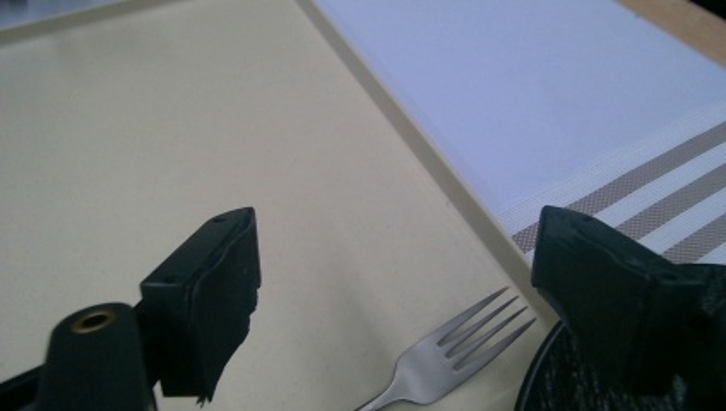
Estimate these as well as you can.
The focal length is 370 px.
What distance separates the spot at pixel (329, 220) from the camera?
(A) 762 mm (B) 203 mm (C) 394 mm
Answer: B
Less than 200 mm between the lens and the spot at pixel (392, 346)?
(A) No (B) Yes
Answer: B
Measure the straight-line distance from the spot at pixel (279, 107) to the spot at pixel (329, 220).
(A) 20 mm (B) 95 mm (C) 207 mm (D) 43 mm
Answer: B
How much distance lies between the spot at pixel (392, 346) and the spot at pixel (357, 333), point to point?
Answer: 17 mm
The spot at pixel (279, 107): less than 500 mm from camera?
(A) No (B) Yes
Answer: B
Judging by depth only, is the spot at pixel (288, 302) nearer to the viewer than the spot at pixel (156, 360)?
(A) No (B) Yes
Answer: A
